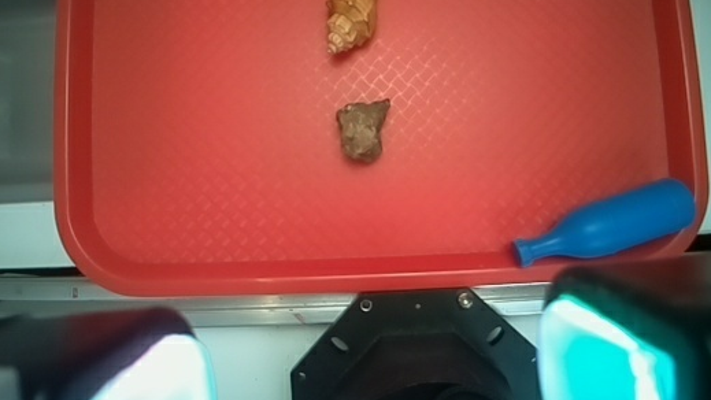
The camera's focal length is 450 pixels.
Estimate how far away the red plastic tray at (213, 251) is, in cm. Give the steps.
Physical span ≈ 40.4 cm
Edge pixels: (56, 67), (695, 67)
Span in the image = 695 − 56 = 639 px
Distance = focal length × physical span / span in the image = 450 × 40.4 / 639 = 28.5 cm
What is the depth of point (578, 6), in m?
0.293
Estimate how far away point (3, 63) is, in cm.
29.1
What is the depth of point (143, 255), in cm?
27.8
